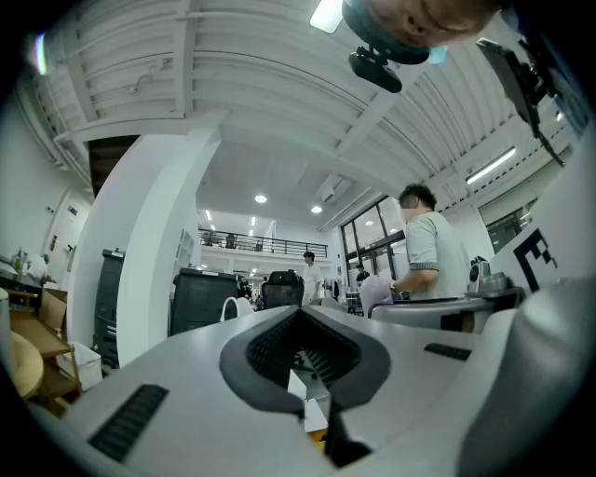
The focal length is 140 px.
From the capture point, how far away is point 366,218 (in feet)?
19.54

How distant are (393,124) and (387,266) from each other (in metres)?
4.86

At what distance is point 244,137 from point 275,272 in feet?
5.17

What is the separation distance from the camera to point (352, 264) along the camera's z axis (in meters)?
6.39

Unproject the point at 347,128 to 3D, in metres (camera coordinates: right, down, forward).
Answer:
(0.580, -1.293, 1.347)

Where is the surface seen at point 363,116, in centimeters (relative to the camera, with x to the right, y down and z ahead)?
(69.6, -129.5, 113.8)

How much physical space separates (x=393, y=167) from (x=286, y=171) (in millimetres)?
3921

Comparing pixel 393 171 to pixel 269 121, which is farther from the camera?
pixel 393 171

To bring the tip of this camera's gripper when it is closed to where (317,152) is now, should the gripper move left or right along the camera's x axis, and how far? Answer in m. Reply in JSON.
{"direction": "right", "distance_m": 0.207}

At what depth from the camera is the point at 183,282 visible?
0.89m

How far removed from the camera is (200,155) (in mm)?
838

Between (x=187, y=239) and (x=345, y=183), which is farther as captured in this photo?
(x=345, y=183)

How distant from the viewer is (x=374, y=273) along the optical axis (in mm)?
5239

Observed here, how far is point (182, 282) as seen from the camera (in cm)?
88.9

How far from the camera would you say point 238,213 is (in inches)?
258.72

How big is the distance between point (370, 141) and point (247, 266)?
19.269ft

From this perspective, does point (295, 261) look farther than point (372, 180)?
Yes

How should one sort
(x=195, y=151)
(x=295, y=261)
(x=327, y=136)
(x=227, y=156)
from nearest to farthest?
(x=195, y=151)
(x=327, y=136)
(x=227, y=156)
(x=295, y=261)

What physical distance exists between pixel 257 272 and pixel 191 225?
3.92 meters

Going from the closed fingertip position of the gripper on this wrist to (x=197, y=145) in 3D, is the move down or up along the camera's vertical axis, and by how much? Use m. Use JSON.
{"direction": "up", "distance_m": 0.762}

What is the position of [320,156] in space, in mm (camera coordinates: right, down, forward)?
(264, -967, 1500)

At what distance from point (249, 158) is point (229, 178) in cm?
126.5

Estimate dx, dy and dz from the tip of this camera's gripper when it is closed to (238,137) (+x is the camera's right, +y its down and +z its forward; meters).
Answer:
(-0.628, -1.107, 1.106)

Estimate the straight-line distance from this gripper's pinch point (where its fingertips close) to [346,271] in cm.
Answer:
708.9

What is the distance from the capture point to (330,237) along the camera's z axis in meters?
7.66

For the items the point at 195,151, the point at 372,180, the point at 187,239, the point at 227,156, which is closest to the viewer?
the point at 195,151

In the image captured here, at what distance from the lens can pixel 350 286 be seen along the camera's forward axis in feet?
20.44
